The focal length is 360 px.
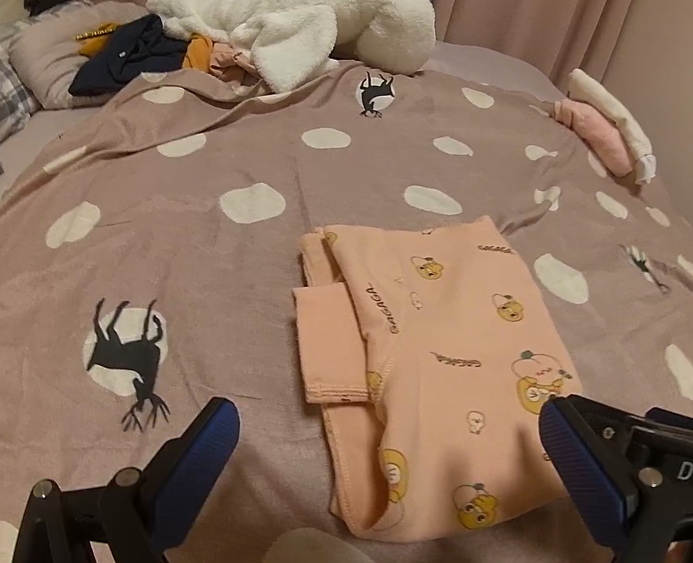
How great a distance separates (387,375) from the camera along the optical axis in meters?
0.164

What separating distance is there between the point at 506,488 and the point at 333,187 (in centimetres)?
31.1

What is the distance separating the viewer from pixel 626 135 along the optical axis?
524 mm

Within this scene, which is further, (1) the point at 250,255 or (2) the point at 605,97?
(2) the point at 605,97

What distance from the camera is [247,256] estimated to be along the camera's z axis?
0.269m

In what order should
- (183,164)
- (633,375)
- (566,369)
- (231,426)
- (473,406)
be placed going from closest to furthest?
1. (231,426)
2. (473,406)
3. (566,369)
4. (633,375)
5. (183,164)

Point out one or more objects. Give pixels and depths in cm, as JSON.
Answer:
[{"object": "fluffy white blanket", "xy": [299, 16], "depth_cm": 46.6}]

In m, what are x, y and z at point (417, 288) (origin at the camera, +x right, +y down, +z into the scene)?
(0.048, 0.004, 0.240)

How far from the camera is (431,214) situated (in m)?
0.354

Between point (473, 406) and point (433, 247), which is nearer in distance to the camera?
point (473, 406)

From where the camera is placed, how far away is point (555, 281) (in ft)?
1.004

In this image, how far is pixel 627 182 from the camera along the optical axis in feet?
1.917

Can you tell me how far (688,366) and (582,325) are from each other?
16.2 centimetres

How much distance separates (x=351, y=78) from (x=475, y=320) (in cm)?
49.7

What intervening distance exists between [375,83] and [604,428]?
596 mm

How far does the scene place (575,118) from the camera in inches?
22.37

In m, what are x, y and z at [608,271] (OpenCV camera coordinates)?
(0.300, -0.015, 0.334)

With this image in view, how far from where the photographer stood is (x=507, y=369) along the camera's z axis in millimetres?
196
